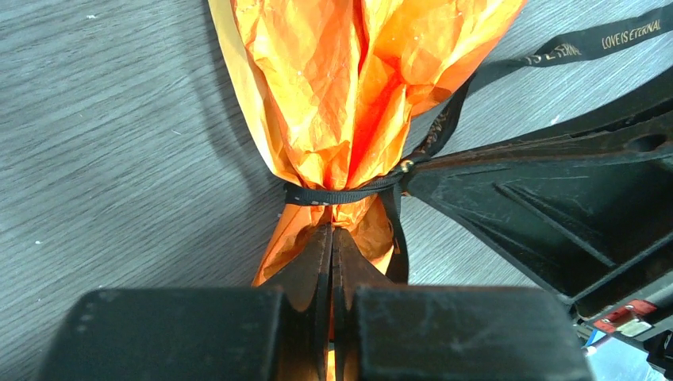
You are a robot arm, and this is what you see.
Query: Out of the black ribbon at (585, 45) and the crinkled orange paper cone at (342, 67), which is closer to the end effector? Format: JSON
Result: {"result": "crinkled orange paper cone"}
